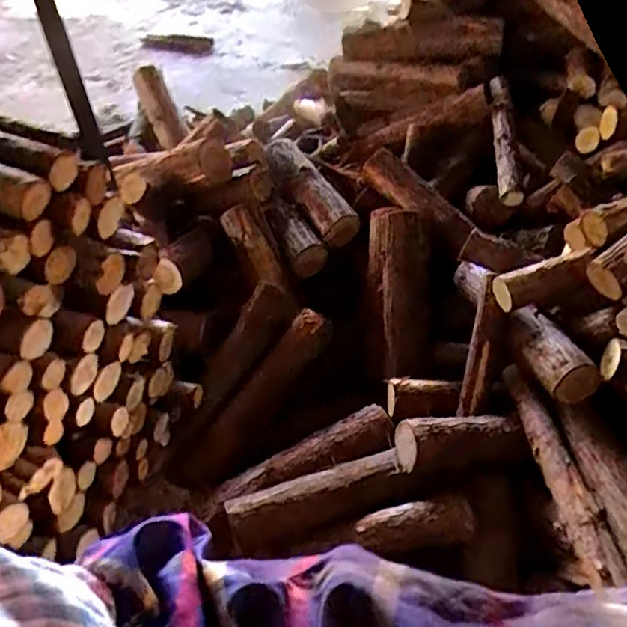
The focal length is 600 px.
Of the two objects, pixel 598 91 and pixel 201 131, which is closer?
pixel 598 91

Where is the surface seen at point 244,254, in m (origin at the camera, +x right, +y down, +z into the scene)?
(-0.198, -0.168, 1.704)

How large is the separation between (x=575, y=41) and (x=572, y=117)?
253 millimetres

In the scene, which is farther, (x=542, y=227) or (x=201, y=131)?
(x=201, y=131)

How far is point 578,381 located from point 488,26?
152.3cm

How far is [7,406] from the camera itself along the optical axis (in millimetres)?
974

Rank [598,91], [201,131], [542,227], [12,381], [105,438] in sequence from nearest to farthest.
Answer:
[12,381] → [105,438] → [542,227] → [598,91] → [201,131]

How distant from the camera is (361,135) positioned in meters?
2.037

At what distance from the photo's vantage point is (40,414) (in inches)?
41.69

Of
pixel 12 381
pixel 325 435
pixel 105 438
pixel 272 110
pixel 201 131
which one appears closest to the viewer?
pixel 12 381

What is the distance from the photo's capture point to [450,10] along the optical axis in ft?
6.775

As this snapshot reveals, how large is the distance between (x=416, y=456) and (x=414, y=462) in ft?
0.048

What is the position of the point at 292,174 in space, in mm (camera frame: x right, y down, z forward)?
(-65, -422, 1812)

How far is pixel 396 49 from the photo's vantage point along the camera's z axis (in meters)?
2.046

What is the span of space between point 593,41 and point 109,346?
68.99 inches

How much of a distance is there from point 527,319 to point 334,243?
24.39 inches

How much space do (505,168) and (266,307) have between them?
80.4 centimetres

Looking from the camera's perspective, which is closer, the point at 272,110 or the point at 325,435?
the point at 325,435

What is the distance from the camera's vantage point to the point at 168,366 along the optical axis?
1391mm

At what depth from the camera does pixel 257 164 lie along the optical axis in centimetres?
180.7

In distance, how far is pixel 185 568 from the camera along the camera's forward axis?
0.260m

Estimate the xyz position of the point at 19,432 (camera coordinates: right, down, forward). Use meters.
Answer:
(-0.513, 0.208, 1.040)

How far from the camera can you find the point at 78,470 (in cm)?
121.0
